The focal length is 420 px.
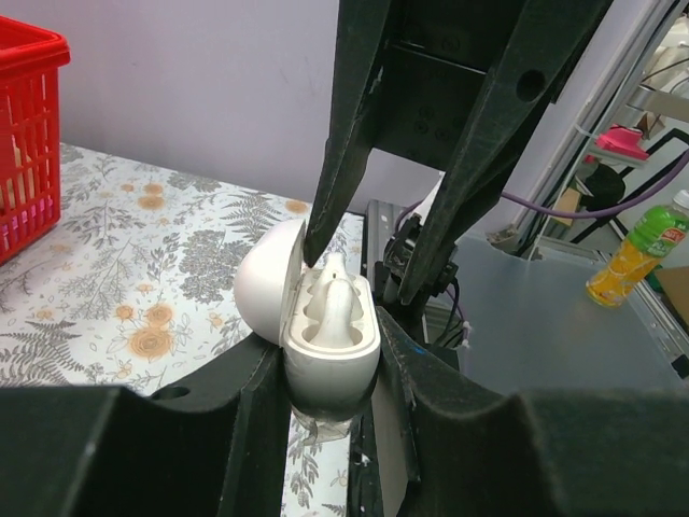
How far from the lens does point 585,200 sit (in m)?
1.02

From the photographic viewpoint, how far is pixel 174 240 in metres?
0.61

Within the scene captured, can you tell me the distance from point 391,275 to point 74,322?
379mm

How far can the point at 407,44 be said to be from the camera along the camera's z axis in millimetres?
164

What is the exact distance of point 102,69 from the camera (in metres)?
0.70

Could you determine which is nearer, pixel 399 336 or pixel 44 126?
pixel 399 336

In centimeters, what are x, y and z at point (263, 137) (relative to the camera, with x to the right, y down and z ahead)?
(-13.0, -22.3, 75.2)

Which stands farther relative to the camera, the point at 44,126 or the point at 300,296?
the point at 44,126

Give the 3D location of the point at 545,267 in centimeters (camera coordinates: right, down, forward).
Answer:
(39.7, 1.0, 79.7)

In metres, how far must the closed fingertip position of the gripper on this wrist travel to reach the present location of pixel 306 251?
0.02

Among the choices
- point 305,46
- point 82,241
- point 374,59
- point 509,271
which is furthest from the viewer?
point 509,271

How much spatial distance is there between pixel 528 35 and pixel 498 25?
0.075 feet

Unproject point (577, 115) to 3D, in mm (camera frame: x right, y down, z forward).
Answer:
(394, -239, 681)

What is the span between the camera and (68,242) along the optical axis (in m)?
0.56

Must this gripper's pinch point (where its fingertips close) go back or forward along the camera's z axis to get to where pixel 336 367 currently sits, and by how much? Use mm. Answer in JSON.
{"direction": "back", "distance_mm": 56}

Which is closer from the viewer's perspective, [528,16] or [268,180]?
[528,16]

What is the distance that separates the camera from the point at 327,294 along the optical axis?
4.32 inches

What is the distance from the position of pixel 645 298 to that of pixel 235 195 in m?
0.78

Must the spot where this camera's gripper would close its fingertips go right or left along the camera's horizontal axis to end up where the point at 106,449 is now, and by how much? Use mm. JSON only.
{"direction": "left", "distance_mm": 16}

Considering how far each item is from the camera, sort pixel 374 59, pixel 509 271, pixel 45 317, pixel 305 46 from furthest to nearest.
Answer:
pixel 509 271, pixel 305 46, pixel 45 317, pixel 374 59

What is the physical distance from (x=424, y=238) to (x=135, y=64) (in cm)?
72.7

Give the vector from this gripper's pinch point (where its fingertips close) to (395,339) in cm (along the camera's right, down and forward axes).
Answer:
(1.7, 0.2, -4.2)

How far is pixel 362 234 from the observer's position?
0.74 meters

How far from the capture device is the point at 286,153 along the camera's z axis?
76.8 centimetres

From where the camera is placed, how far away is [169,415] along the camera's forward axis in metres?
0.03

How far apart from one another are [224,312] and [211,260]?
10.2 cm

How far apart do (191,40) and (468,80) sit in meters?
0.64
